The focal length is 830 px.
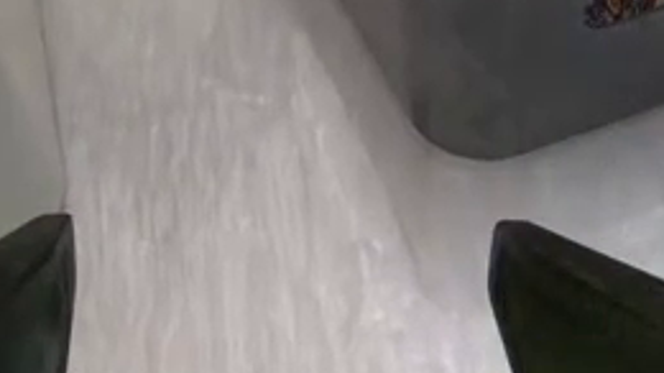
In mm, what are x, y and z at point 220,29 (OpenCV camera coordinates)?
(-43, -60, 315)

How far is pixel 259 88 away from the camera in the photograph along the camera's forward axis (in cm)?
29.6

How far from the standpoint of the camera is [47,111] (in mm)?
284

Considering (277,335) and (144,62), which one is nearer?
(277,335)

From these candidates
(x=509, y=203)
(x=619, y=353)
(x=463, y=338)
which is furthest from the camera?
(x=509, y=203)

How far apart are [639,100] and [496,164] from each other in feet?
0.147

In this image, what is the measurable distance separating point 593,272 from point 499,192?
168mm

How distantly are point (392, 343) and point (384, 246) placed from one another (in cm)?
3.1

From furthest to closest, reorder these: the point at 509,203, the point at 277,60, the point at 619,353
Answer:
1. the point at 277,60
2. the point at 509,203
3. the point at 619,353

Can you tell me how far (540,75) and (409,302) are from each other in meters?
0.072

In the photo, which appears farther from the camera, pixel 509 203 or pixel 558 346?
pixel 509 203

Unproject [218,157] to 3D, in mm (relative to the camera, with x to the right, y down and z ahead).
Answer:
(-39, -10, 279)

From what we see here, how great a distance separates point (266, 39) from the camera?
1.014ft

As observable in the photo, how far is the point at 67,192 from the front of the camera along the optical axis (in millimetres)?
277

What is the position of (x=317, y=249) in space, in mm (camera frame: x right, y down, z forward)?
(-5, 18, 255)

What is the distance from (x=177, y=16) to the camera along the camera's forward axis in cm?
32.2

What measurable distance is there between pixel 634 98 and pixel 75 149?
0.598ft

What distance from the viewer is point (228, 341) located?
241mm

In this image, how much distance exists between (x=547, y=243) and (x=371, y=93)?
191 mm

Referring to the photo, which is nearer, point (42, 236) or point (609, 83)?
point (42, 236)

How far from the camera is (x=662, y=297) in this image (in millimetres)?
88

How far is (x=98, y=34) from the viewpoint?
32.2 centimetres

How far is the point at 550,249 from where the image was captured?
0.329 feet
